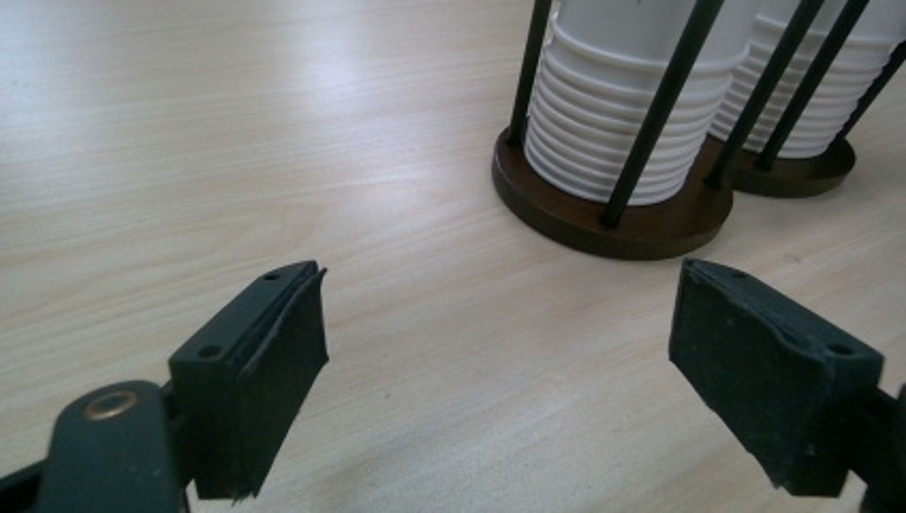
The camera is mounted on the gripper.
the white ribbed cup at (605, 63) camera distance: 15.4 centimeters
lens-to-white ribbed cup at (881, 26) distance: 18.7 centimeters
